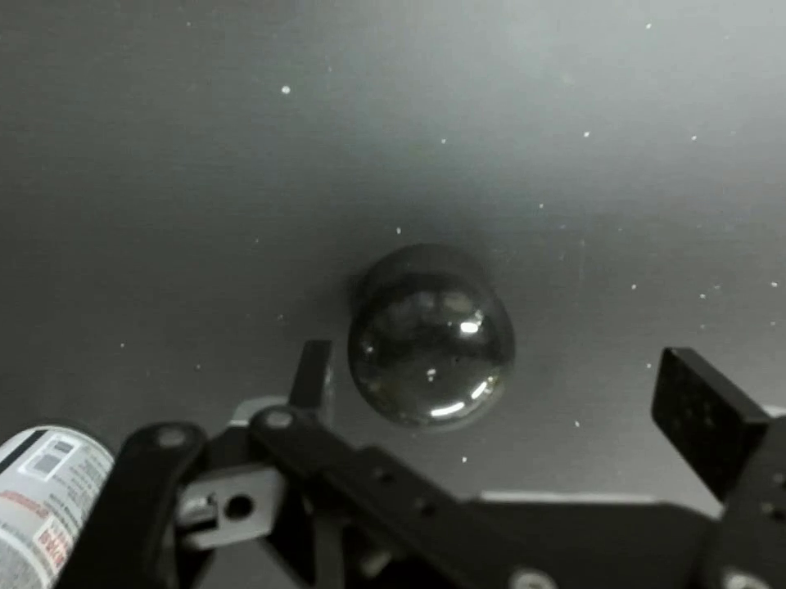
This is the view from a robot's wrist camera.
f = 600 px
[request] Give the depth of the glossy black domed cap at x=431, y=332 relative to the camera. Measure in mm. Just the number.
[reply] 175
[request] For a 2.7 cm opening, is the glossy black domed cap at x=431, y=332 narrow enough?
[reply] no
